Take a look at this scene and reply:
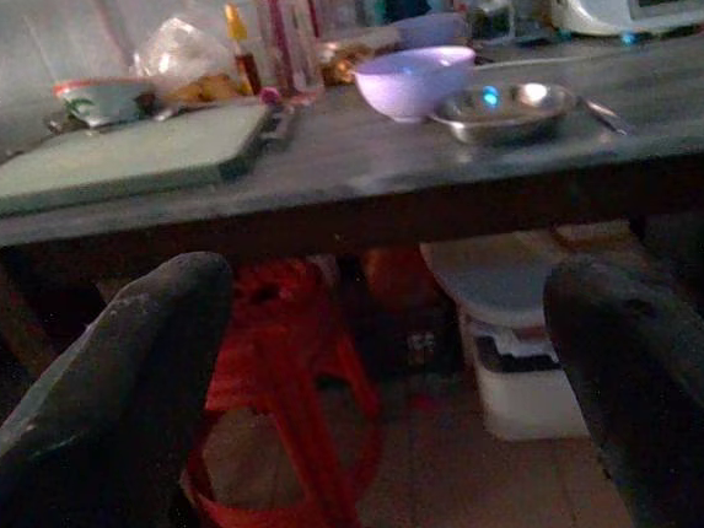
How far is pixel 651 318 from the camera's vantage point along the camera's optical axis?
0.073 meters

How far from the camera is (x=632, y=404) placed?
7.3 cm

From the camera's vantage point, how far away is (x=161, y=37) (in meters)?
0.770

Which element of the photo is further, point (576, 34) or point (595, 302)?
point (576, 34)

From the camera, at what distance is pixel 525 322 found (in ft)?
2.793

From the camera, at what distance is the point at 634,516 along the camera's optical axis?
7.3 cm

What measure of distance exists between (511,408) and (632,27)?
0.670m

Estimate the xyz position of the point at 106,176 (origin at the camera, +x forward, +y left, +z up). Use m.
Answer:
(0.511, 0.252, 0.090)

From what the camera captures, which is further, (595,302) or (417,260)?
(417,260)

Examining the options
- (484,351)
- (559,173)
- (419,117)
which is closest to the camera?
(559,173)

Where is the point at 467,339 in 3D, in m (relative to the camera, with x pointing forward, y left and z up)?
(0.927, -0.216, -0.140)

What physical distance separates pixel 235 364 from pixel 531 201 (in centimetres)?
48.8

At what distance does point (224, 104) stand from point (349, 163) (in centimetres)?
33.1

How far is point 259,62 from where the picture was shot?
78.7 cm

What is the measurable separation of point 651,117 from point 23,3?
1015 millimetres

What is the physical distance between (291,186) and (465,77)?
0.735 ft

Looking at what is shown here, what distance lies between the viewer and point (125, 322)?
6.9cm

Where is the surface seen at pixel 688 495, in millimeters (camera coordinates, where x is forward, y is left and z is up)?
(63, -43, -29)

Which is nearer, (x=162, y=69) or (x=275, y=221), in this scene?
(x=275, y=221)

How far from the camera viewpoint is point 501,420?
97.6cm

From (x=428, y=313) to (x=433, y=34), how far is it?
1.741 ft

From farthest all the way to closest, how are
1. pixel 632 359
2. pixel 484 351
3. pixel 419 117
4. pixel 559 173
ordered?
pixel 484 351 > pixel 419 117 > pixel 559 173 > pixel 632 359

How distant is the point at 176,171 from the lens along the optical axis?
488mm
